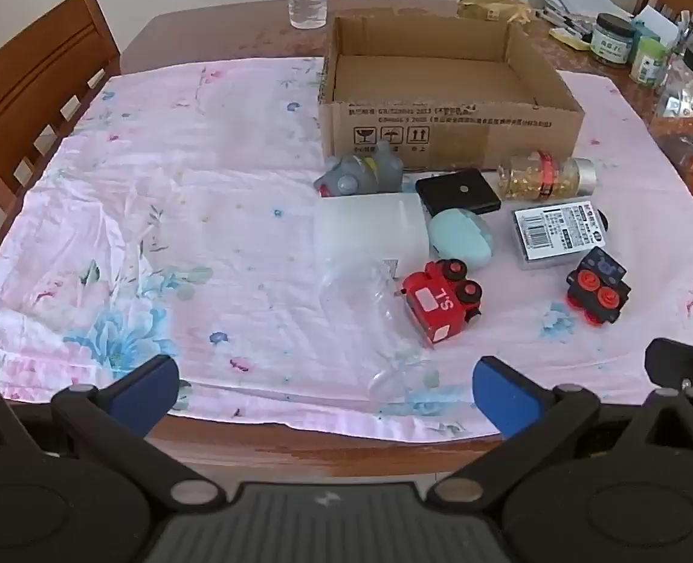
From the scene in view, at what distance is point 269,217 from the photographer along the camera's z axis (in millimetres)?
387

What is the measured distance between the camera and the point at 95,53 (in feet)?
1.997

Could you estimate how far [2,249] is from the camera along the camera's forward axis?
364 millimetres

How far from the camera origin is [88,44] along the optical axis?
59.2 cm

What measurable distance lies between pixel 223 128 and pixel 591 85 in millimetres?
523

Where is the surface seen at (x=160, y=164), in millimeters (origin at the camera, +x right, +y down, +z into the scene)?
(-194, -121, 430)

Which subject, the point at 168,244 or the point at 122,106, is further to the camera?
the point at 122,106

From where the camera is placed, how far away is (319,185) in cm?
39.6

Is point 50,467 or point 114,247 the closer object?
point 50,467

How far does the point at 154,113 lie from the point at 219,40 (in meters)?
0.234

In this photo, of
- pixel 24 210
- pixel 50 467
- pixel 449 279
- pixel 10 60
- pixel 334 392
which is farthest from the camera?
pixel 10 60

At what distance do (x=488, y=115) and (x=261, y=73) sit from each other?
32.1 cm

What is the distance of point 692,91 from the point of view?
1.276ft

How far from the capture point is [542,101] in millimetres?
454

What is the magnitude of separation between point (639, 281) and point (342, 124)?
302 millimetres

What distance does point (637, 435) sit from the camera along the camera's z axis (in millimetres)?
70

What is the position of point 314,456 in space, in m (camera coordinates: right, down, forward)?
(-0.019, 0.110, 0.269)

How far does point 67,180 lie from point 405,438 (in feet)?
1.388

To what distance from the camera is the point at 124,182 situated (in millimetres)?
415

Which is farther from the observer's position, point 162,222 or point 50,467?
point 162,222

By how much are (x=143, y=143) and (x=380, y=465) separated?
414mm

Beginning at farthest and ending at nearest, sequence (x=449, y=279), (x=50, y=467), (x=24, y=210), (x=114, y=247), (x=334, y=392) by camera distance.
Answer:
(x=24, y=210)
(x=114, y=247)
(x=449, y=279)
(x=334, y=392)
(x=50, y=467)

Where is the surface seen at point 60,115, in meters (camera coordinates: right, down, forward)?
(-0.449, -0.255, 0.570)
